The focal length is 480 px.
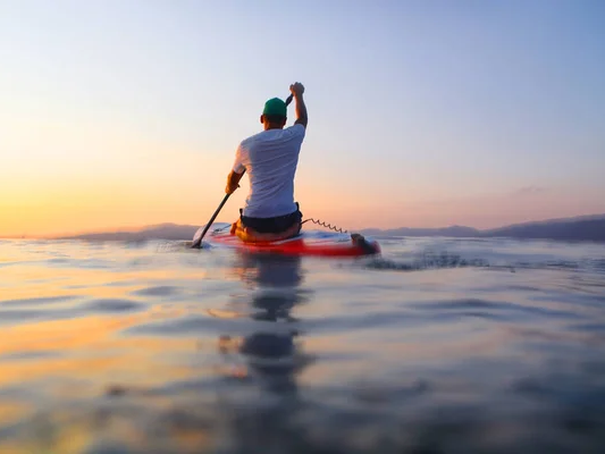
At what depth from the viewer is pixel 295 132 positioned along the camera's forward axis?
586cm

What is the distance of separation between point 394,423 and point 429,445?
4.4 inches

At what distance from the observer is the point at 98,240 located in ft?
37.9

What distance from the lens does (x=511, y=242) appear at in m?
12.3

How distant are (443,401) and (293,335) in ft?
2.62

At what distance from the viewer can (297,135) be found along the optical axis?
19.3 ft

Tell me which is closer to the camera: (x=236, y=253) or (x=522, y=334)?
(x=522, y=334)

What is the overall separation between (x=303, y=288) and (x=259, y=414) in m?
2.06

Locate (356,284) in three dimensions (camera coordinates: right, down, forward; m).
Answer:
(0.40, 0.42, 3.51)

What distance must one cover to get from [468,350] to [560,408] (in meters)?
0.54

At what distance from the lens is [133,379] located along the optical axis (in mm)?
1449

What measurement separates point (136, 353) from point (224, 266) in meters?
2.95

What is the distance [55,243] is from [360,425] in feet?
37.4

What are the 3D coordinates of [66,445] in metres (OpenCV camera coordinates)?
(-0.50, 0.47, 1.02)

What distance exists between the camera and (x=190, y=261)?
5.24m

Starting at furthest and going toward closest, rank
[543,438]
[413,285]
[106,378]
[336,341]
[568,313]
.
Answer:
1. [413,285]
2. [568,313]
3. [336,341]
4. [106,378]
5. [543,438]

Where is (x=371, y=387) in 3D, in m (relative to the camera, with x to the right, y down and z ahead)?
(0.20, 0.46, 1.37)

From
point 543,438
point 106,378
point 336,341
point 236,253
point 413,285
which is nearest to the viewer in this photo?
point 543,438

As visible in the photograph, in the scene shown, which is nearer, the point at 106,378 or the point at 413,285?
the point at 106,378

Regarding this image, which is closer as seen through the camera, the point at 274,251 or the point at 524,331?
the point at 524,331

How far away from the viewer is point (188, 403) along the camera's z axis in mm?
1247

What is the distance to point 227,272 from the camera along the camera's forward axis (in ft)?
13.5

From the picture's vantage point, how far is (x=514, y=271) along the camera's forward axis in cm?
458
